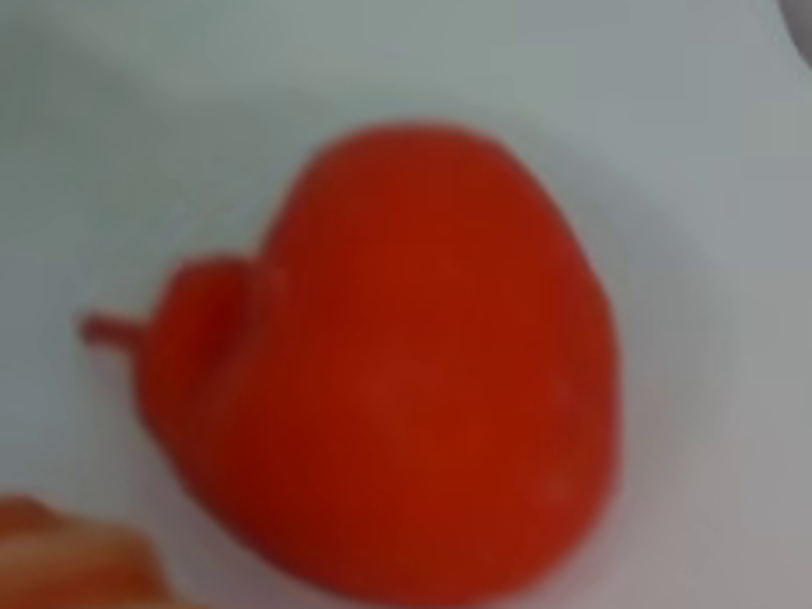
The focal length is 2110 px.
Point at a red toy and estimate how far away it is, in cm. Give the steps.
Pixel: (386, 390)
Edges: (281, 217), (539, 579)
Span in the image = √((539 - 281)² + (579 - 217)²) = 445 px
Real span ≈ 7.1 cm
Depth = focal length × real span / span in the image = 2110 × 7.1 / 445 = 33.7 cm
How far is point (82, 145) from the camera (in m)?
0.45
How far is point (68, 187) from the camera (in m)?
0.43
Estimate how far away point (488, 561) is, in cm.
32.9
